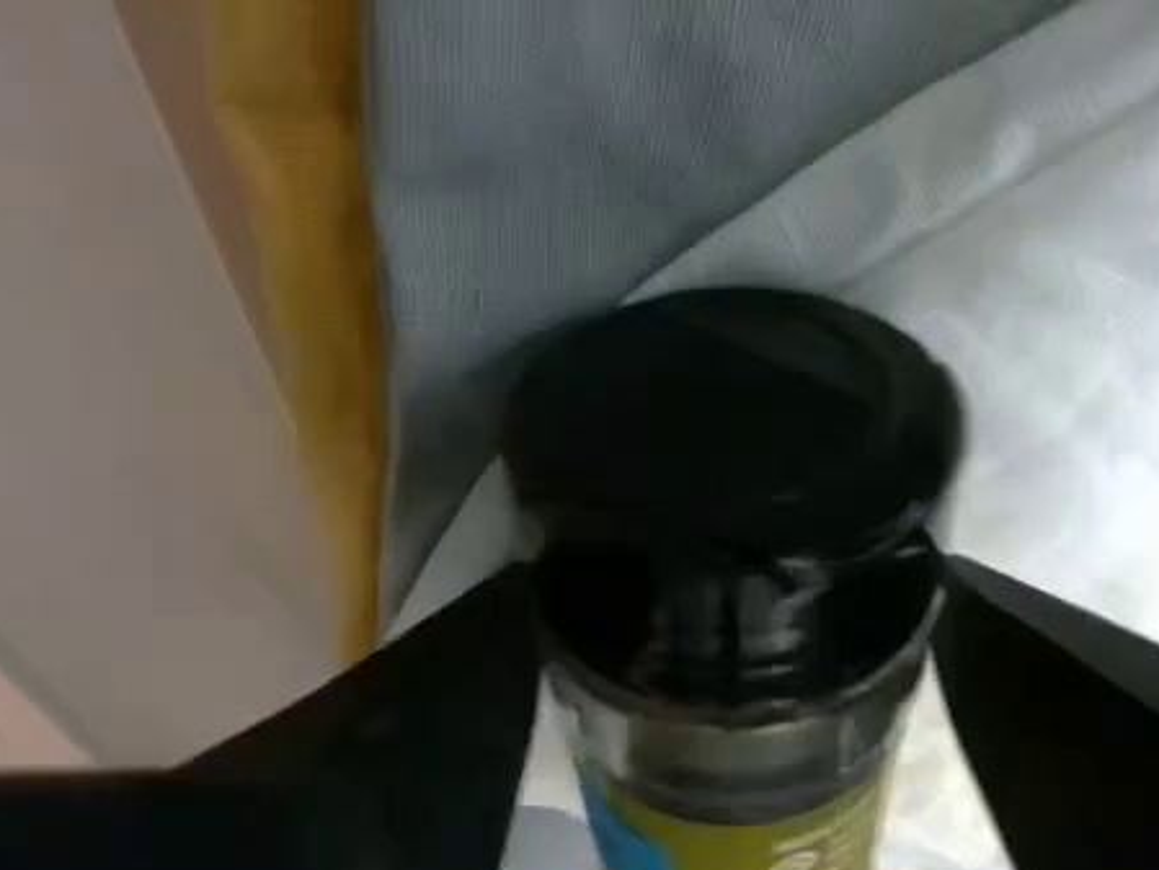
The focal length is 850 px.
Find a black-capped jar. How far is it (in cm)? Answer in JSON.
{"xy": [731, 574], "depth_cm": 7.4}
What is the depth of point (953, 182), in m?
0.087
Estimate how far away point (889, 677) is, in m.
0.084
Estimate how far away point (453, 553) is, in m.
0.115
